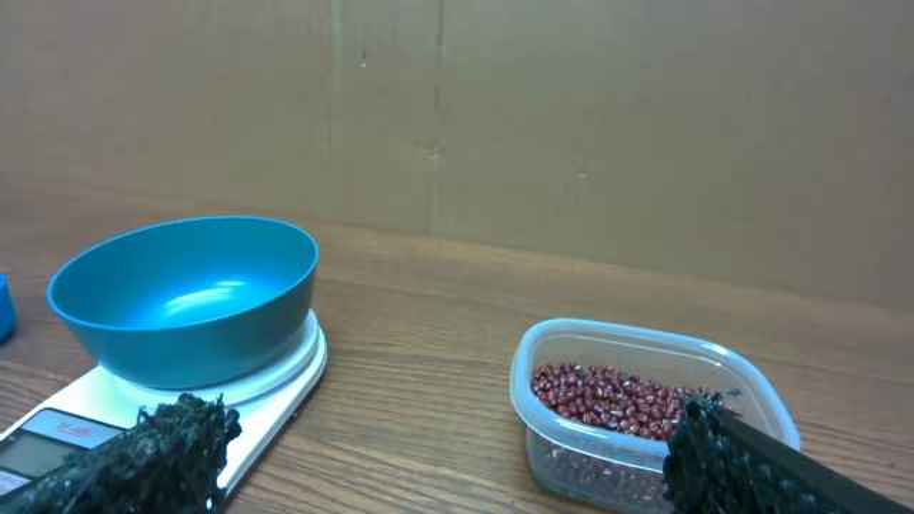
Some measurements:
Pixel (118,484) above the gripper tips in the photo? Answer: no
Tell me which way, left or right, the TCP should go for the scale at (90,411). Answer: left
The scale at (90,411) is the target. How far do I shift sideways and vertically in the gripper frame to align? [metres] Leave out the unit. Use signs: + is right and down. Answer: -0.239, 0.148
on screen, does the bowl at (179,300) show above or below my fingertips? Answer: above
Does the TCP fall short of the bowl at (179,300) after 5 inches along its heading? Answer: yes
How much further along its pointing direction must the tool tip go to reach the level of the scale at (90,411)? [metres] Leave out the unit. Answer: 0.157
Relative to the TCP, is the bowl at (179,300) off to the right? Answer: no
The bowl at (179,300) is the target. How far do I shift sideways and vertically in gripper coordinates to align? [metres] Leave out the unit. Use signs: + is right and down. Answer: -0.229, 0.123
